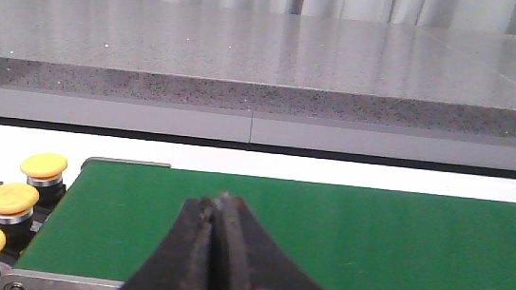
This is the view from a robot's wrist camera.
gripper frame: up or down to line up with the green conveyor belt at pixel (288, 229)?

down

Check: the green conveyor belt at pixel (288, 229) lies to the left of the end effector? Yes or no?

no

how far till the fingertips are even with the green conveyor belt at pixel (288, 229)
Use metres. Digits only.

0.202

